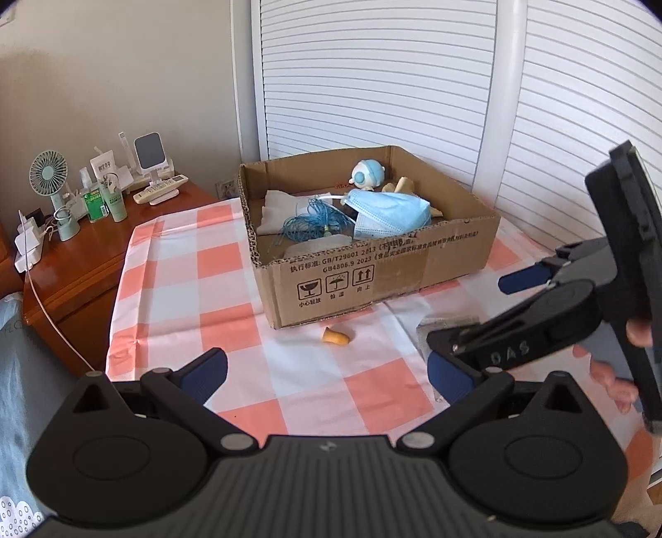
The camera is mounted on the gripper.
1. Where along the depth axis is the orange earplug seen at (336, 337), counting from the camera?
264 mm
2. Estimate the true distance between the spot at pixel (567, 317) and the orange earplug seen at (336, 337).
187 mm
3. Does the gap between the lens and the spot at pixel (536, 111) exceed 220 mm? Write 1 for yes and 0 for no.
1
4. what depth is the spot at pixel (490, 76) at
396 mm
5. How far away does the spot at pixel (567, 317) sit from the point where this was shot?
117 mm
